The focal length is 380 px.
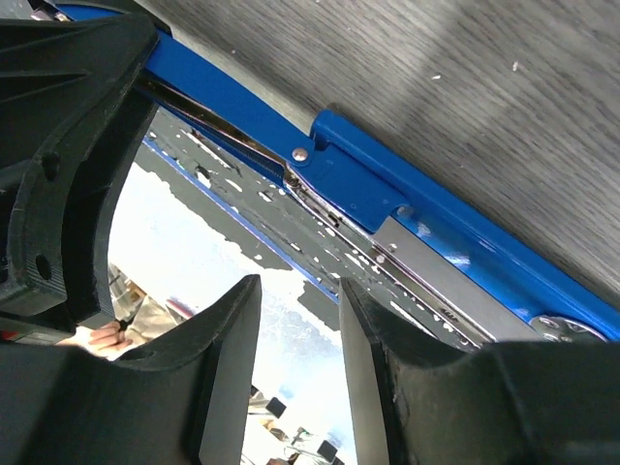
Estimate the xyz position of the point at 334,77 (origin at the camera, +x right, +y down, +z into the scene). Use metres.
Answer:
(0.012, -0.062, 0.147)

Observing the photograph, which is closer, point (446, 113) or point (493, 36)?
point (493, 36)

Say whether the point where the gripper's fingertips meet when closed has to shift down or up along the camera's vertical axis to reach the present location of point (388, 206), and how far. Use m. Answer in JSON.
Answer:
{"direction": "up", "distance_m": 0.030}

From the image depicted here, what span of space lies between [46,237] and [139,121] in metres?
0.075

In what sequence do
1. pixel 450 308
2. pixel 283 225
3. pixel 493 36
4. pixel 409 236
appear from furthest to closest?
pixel 283 225 → pixel 450 308 → pixel 409 236 → pixel 493 36

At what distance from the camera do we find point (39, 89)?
0.434ft

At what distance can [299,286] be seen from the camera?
11.45 inches

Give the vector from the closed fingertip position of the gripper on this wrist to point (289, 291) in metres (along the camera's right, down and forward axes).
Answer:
(-0.010, 0.026, 0.158)

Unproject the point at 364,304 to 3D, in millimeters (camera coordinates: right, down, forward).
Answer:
(17, 19, 107)

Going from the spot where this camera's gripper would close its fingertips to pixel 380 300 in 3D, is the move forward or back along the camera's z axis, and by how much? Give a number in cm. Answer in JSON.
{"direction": "forward", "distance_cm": 9.1}

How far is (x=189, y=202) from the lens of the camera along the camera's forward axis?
0.307 meters

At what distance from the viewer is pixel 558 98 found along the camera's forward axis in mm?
107

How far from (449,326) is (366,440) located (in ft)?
0.480

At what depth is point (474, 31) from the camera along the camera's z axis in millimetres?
108

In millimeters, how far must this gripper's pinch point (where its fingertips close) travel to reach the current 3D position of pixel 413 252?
56

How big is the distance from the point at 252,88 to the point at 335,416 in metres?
0.436

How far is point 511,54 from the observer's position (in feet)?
0.349

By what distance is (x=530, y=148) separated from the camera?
0.121 meters

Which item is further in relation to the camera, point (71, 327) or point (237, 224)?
point (237, 224)

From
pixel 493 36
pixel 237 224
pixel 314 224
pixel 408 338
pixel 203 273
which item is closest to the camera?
pixel 408 338

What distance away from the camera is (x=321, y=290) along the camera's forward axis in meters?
0.272

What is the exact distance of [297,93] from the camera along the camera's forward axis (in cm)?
16.4

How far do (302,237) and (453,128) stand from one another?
0.129 m

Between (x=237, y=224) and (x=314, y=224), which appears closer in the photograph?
(x=314, y=224)

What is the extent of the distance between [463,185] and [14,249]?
14.7 cm

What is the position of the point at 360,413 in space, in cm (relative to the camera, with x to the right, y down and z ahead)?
(1.3, 4.2, 9.1)

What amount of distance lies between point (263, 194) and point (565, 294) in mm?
163
